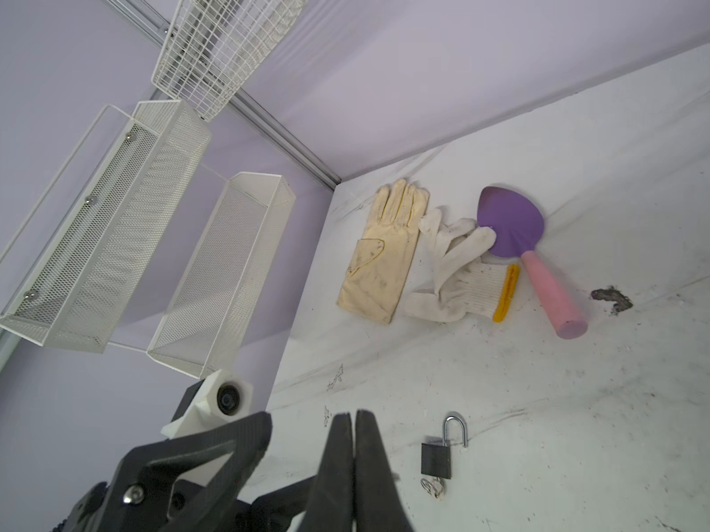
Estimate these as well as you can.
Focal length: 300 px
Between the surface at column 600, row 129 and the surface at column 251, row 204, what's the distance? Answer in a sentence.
A straight line from the surface at column 600, row 129 to the surface at column 251, row 204 would be 55.6 cm long.

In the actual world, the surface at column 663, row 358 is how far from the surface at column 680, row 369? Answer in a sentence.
Between the surface at column 663, row 358 and the surface at column 680, row 369, the distance is 1.1 cm.

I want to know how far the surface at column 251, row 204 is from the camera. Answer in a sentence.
The depth of the surface at column 251, row 204 is 59.2 cm.

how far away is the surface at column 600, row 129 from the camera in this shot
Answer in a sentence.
From the viewpoint of this photo, the surface at column 600, row 129 is 35.9 cm away.

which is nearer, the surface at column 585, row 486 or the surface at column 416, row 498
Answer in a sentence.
Looking at the surface at column 585, row 486 and the surface at column 416, row 498, what sits nearer the lens is the surface at column 585, row 486.

